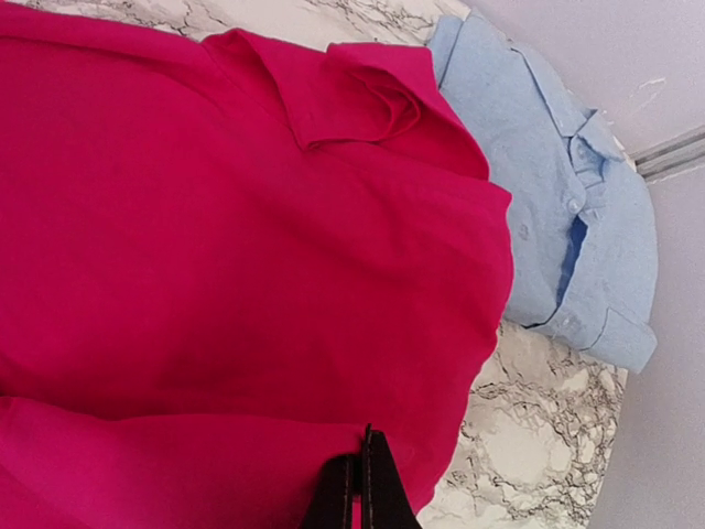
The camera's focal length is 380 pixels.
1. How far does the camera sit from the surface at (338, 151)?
19cm from the camera.
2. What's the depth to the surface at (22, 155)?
15cm, roughly.
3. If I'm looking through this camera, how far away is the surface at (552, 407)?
About 25cm from the camera.
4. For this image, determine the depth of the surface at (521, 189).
Around 23cm.
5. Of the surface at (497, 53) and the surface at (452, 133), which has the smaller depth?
Should be the surface at (452, 133).
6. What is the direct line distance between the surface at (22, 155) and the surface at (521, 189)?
About 30cm.
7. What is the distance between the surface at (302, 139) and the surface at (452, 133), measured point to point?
Just about 9cm.
